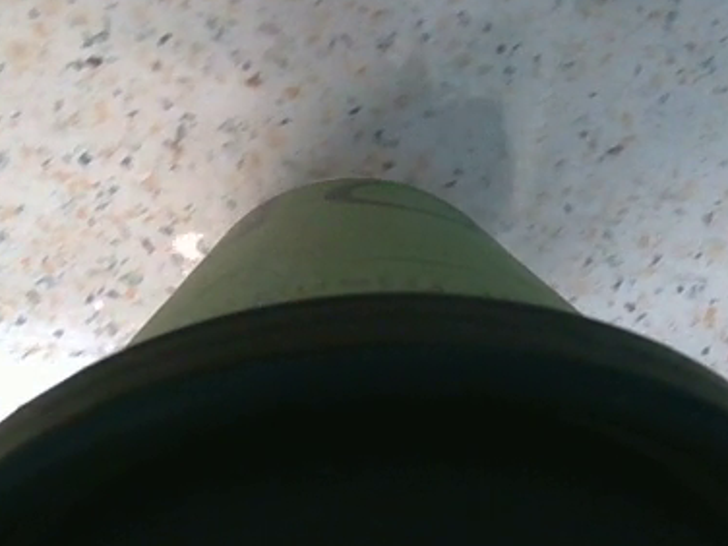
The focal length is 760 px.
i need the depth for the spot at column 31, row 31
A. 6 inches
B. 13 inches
A

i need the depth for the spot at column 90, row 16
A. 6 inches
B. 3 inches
A

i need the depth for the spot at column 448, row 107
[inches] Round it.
6 inches

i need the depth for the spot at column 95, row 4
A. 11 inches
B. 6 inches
B

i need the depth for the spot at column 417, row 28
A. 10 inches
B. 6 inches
B

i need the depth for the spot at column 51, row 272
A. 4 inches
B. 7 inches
B

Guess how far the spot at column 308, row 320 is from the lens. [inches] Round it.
2 inches

